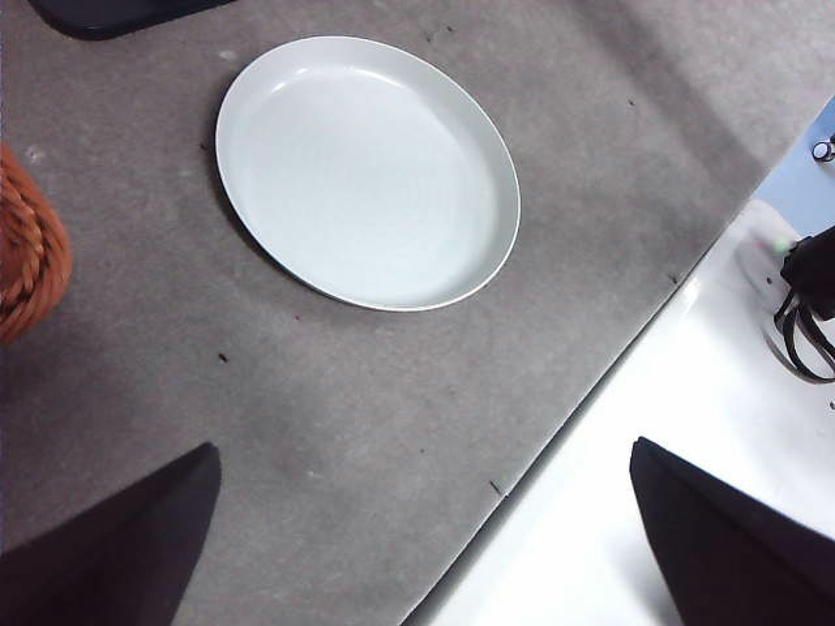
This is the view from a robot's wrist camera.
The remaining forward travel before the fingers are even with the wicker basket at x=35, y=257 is 0.107 meters.
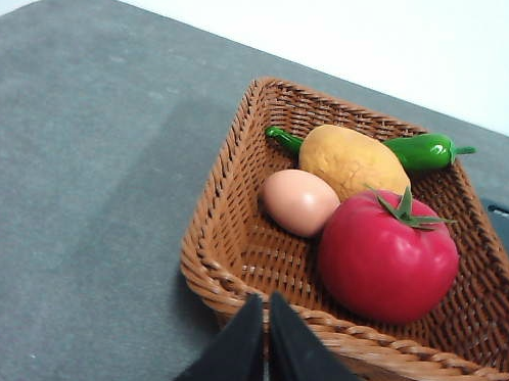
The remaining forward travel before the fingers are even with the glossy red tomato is 0.109 meters.
